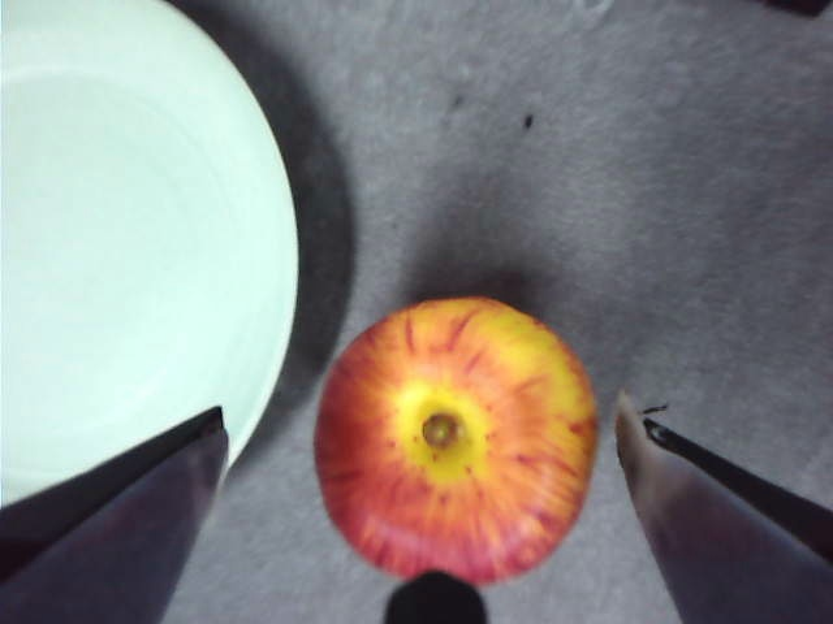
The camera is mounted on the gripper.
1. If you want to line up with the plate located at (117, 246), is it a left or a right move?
Should be left.
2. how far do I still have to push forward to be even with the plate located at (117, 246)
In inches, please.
Looks like 3.3 inches.
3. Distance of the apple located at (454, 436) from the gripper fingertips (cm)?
About 0.7 centimetres straight-line.
